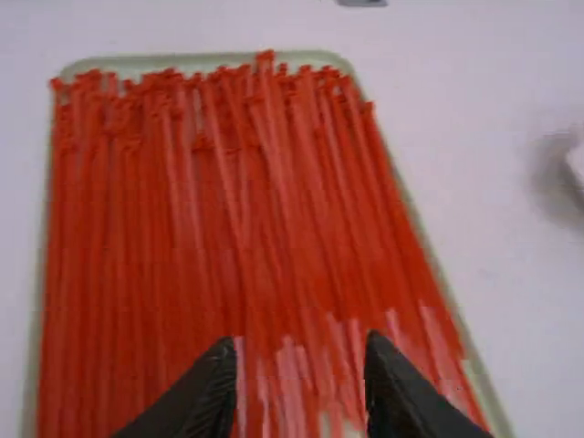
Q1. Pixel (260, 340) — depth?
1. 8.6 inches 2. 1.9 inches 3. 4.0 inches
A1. 1.

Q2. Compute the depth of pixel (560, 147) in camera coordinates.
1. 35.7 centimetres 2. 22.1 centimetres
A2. 1.

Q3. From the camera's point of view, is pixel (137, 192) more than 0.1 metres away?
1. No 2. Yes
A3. 2.

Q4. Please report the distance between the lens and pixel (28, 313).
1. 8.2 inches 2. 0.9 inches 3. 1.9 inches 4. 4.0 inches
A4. 1.

